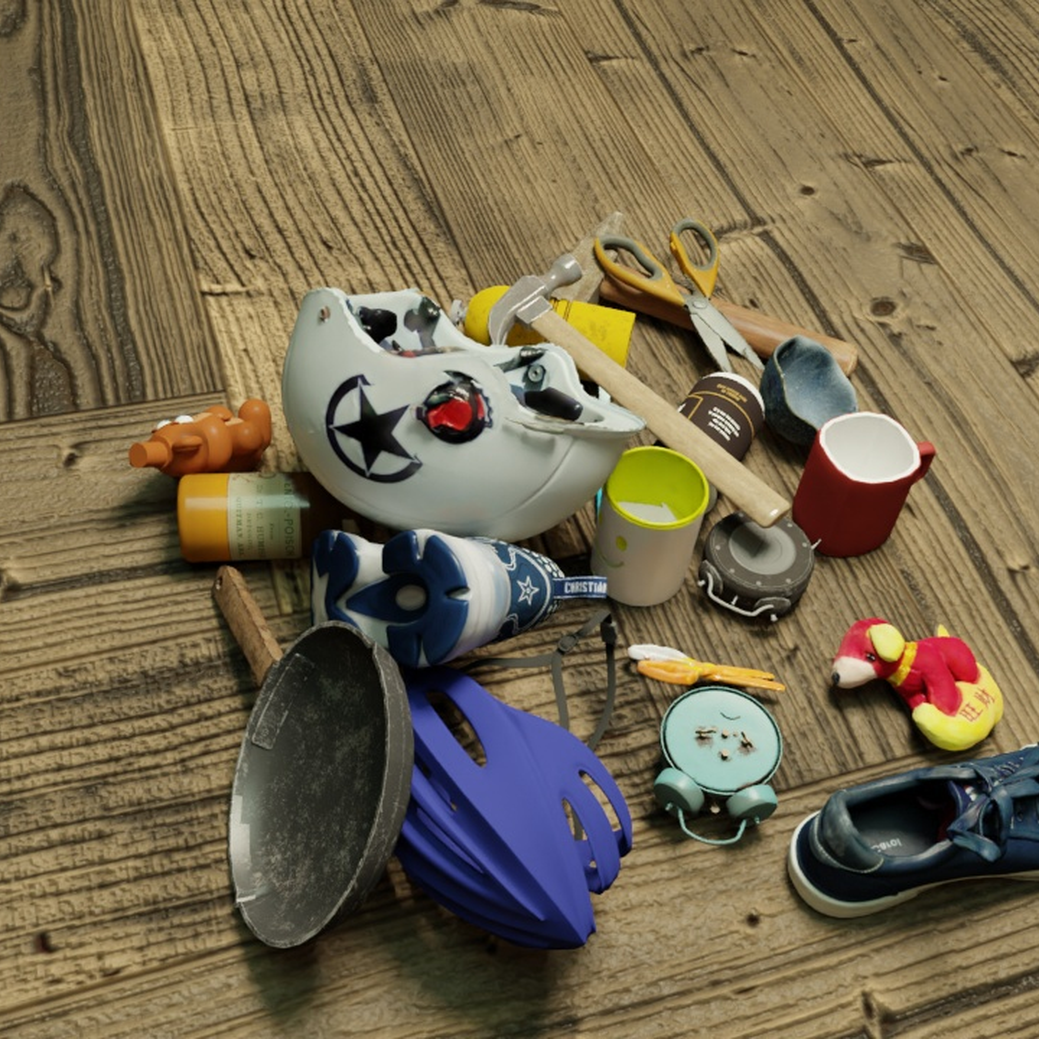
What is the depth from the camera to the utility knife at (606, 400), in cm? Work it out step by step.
Edge pixels: (602, 389), (599, 514)
Actual size parallel to the image plane ≈ 10.8 cm
Apparent size = √((602 - 599)² + (514 - 389)²) = 125 px
Focal length ≈ 1320 px
Distance = focal length × actual size / apparent size = 1320 × 10.8 / 125 = 114.0 cm
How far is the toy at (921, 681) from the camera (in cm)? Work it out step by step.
Edge pixels: (847, 630), (999, 721)
Actual size parallel to the image plane ≈ 13.9 cm
Apparent size = √((999 - 847)² + (721 - 630)²) = 177 px
Distance = focal length × actual size / apparent size = 1320 × 13.9 / 177 = 103.7 cm
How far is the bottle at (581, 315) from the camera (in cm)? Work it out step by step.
Edge pixels: (463, 309), (632, 336)
Actual size parallel to the image plane ≈ 15.7 cm
Apparent size = √((632 - 463)² + (336 - 309)²) = 171 px
Distance = focal length × actual size / apparent size = 1320 × 15.7 / 171 = 121.2 cm
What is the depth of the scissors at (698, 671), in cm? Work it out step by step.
Edge pixels: (628, 655), (784, 690)
Actual size parallel to the image plane ≈ 12.4 cm
Apparent size = √((784 - 628)² + (690 - 655)²) = 160 px
Distance = focal length × actual size / apparent size = 1320 × 12.4 / 160 = 102.3 cm
